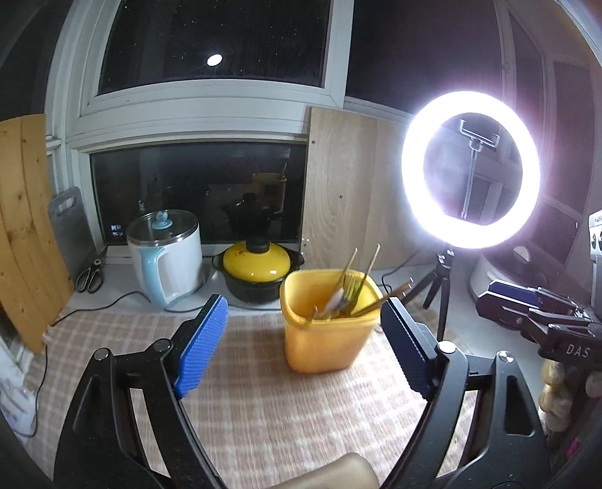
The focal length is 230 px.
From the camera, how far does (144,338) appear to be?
0.331 metres

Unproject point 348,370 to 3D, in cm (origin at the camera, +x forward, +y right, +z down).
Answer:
(34.6, 8.0, 22.8)

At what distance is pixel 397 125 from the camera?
516 millimetres

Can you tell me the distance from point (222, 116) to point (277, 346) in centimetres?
47.9

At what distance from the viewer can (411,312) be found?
0.491 meters

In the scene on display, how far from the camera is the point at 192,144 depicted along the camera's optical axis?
497 millimetres

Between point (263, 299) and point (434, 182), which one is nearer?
point (434, 182)

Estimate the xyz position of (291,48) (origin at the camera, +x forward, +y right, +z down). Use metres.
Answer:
(0.416, -0.025, -0.452)

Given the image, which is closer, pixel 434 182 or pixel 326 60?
pixel 434 182

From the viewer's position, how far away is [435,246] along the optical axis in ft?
2.274

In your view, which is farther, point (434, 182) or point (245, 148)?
point (245, 148)

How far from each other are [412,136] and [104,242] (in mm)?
824

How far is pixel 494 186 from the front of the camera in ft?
2.615

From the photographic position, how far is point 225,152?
532 millimetres

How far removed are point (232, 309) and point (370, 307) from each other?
0.281 metres

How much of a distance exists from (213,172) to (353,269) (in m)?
0.455

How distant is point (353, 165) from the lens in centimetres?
52.7
